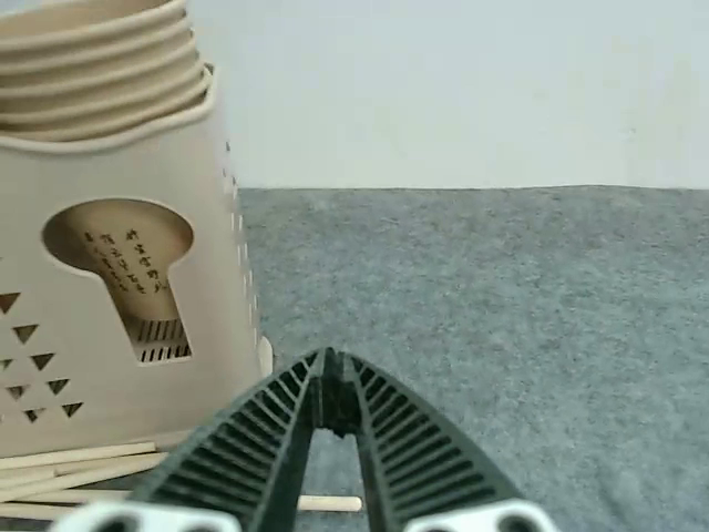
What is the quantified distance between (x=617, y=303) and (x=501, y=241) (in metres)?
0.096

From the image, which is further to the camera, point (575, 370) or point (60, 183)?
point (575, 370)

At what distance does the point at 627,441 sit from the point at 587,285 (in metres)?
0.125

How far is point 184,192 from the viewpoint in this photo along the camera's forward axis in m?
0.171

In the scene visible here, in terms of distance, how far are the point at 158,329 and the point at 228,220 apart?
0.058 m

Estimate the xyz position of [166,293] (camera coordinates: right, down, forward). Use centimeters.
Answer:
(-8.0, 1.1, 20.0)

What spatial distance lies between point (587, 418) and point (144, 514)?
23.3 cm

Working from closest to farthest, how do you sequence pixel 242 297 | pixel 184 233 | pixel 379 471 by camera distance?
pixel 379 471, pixel 184 233, pixel 242 297

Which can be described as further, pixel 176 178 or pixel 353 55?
pixel 353 55

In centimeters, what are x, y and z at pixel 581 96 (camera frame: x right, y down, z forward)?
(17.7, -14.0, 41.6)

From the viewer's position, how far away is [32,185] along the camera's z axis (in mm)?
157

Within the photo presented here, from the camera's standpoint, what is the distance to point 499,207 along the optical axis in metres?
0.429

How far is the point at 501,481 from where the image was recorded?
82 millimetres

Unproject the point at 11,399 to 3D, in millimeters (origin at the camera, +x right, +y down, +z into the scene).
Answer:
(-149, 56, 209)

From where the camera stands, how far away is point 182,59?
0.160 metres

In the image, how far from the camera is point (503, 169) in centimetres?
45.3

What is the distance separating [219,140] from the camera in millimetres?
182

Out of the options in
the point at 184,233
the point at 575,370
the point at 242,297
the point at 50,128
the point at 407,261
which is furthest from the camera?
the point at 407,261

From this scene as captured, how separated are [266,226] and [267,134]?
3.59 inches

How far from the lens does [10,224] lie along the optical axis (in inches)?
6.44

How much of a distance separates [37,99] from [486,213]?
1.120ft

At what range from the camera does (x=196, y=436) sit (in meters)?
0.093

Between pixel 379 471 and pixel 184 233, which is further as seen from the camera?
pixel 184 233
